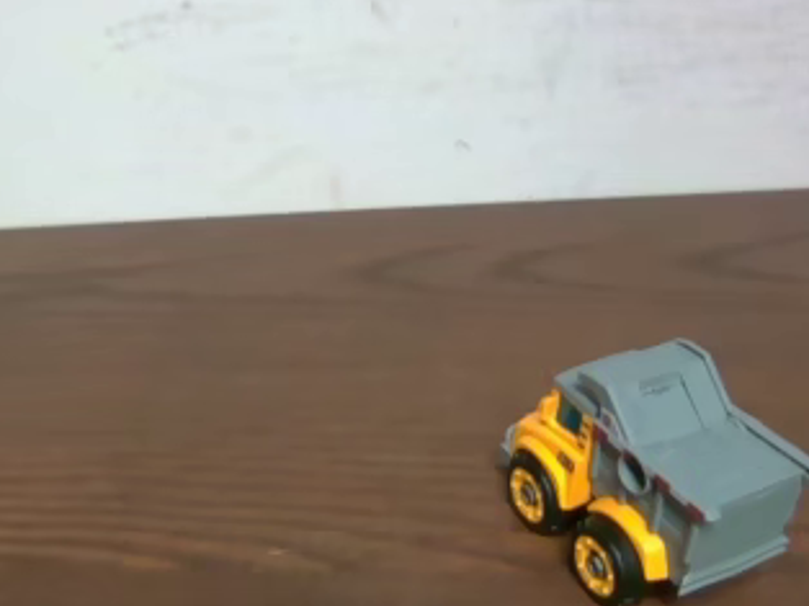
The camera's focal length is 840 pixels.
**Question:** If the truck were dragged vertically to the bottom of the photo, would the bottom-right quarter contain it?
**Answer:** yes

**Question:** Should the camera pan left to bring the truck to the centre of the shot?
**Answer:** no

